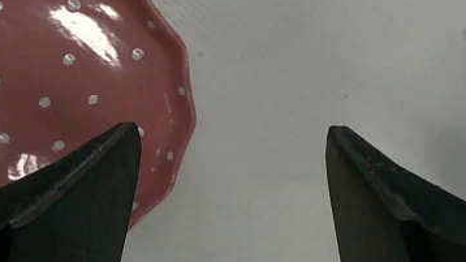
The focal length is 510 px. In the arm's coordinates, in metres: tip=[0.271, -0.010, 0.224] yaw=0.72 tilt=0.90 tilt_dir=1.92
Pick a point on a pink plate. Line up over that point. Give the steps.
Pink plate: pixel (7, 59)
Going straight down, the gripper lands at: (115, 82)
Offset right in the image ≈ -0.065 m
Offset up in the image ≈ 0.016 m
Image right, in the arm's axes = (cos(yaw), sin(yaw)) = (cos(0.72), sin(0.72)) = (0.752, 0.659)
Image up, in the arm's axes = (-sin(yaw), cos(yaw)) = (-0.659, 0.752)
Move = offset right × image right + offset up × image up = -0.065 × (0.752, 0.659) + 0.016 × (-0.659, 0.752) = (-0.059, -0.031) m
Goal = tip + move = (0.271, -0.010) + (-0.059, -0.031) = (0.212, -0.041) m
Length of the move = √((-0.059)² + (-0.031)²) = 0.067 m
Already lined up (within 0.02 m)? 0.067 ≥ 0.02, so no
